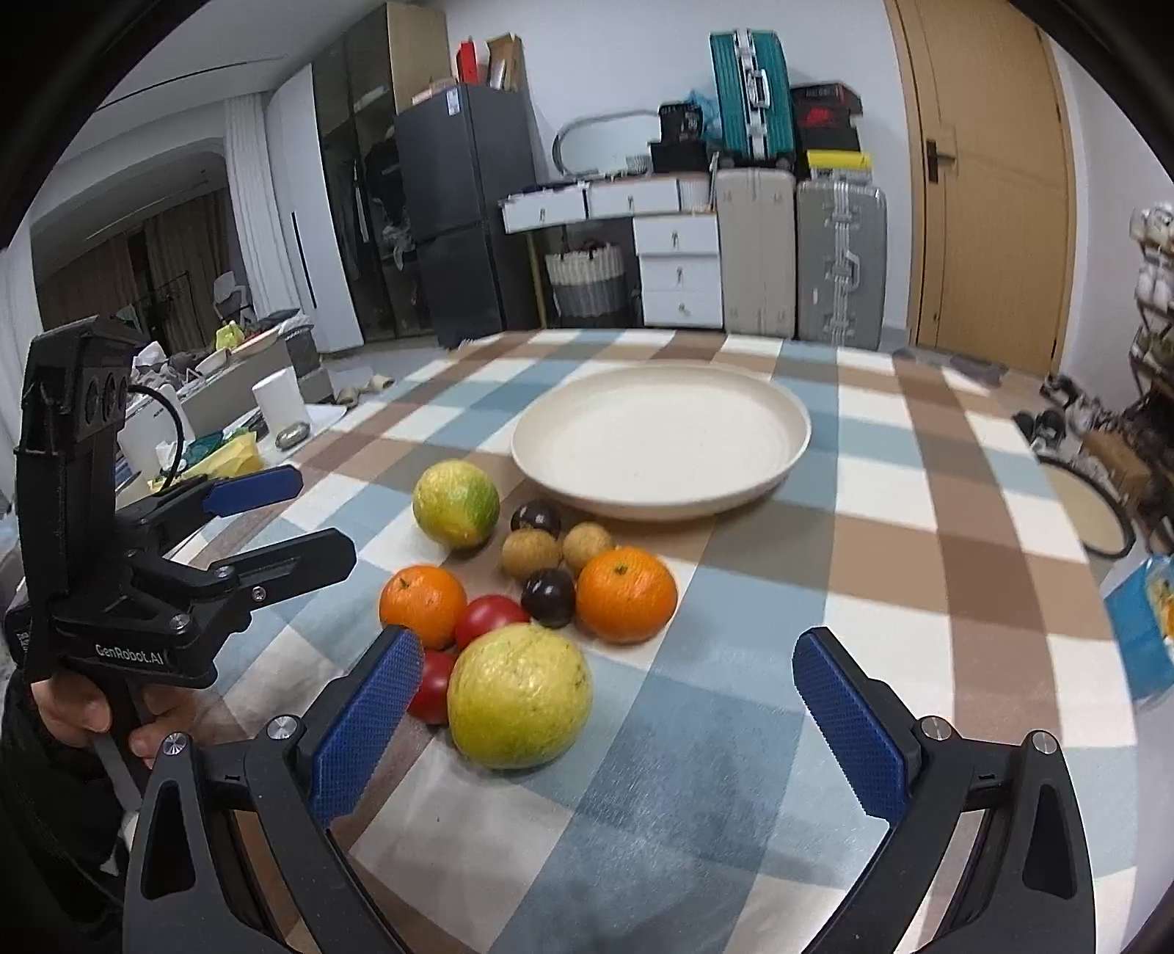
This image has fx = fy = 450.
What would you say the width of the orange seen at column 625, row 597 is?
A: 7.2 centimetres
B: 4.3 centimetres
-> B
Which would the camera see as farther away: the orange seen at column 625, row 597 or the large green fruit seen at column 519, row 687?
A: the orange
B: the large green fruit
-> A
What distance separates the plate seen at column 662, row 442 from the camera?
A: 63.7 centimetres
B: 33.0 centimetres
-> B
